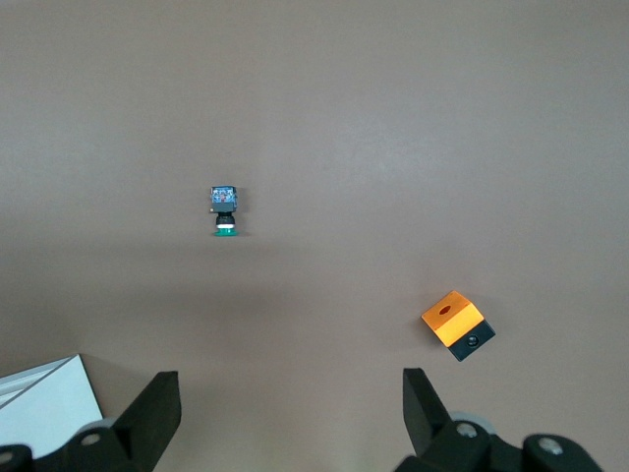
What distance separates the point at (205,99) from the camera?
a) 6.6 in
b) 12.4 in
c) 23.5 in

c) 23.5 in

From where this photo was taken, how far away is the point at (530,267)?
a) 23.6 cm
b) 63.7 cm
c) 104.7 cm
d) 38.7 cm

b) 63.7 cm

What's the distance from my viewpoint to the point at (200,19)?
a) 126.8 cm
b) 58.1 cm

b) 58.1 cm

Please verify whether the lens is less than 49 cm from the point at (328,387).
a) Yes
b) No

b) No

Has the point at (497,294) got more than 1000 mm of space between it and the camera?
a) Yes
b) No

b) No

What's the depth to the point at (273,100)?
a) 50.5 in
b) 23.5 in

b) 23.5 in

